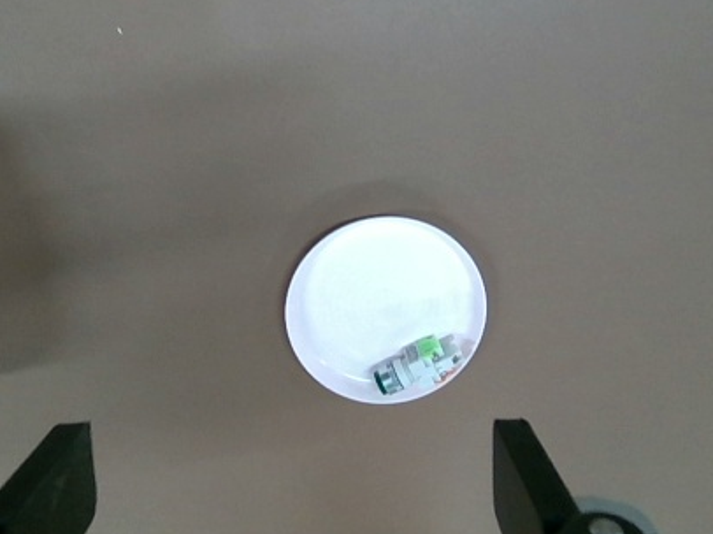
I need the width of the pink plate at (376,290). Roughly is fine.
Around 186mm
How far away from the viewer does the pink plate at (376,290) sit? Roughly is fine.
Around 632mm
